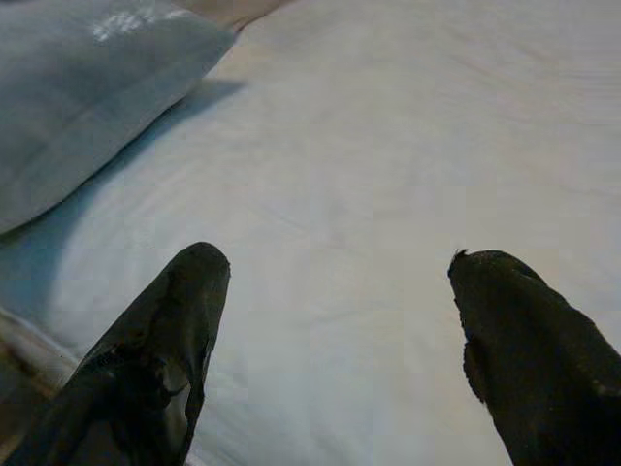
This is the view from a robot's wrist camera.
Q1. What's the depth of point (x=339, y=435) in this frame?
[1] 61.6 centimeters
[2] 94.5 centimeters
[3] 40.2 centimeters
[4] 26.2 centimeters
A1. [4]

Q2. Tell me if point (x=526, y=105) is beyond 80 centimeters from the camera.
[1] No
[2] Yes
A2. [1]

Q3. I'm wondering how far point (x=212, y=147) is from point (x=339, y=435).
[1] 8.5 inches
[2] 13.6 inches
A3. [2]

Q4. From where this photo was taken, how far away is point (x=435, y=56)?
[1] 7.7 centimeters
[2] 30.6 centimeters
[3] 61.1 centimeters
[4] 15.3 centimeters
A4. [3]

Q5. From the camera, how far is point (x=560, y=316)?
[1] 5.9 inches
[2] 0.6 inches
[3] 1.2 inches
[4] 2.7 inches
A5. [4]

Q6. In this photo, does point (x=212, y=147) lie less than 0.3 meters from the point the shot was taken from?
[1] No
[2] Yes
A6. [1]

